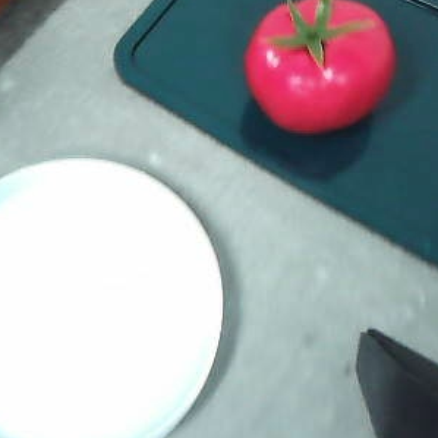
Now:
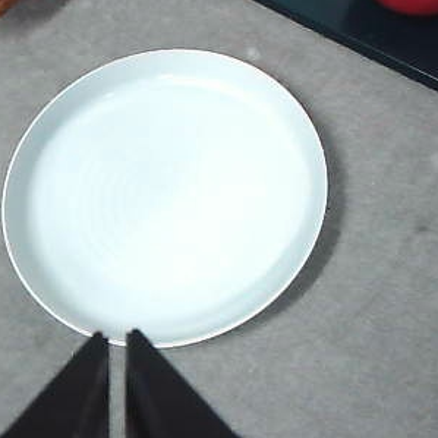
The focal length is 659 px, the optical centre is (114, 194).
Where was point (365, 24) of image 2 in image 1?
[257, 134]
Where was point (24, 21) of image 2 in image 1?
out of view
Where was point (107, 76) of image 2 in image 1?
[14, 184]
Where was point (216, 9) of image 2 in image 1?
[119, 111]
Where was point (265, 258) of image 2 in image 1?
[168, 375]
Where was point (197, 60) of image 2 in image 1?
[101, 170]
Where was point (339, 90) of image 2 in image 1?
[234, 200]
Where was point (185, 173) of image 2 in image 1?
[91, 285]
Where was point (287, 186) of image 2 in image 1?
[187, 301]
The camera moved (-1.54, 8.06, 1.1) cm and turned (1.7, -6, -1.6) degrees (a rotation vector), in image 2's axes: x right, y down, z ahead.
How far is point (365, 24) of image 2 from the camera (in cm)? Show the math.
Match in image 1: (257, 134)
Lens distortion: small
Without the rotation = (257, 134) rotated by (-1.7, 6, 1.6) degrees = (332, 157)
Disparity in y = 157 - 24 = 133 px
Pixels from centre = 157 - 194 = -37 px
Depth = (focal length * move down - pixels from centre * move ahead) / disparity = (659 * 8.06 - (-37) * 1.1) / 133 = (5311.54 - (-40.7)) / 133 = 5352.24 / 133 = 40.2 cm
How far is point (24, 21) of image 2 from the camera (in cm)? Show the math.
Match in image 1: out of view, so can't triangulate
Depth by eye: about 47.9 cm
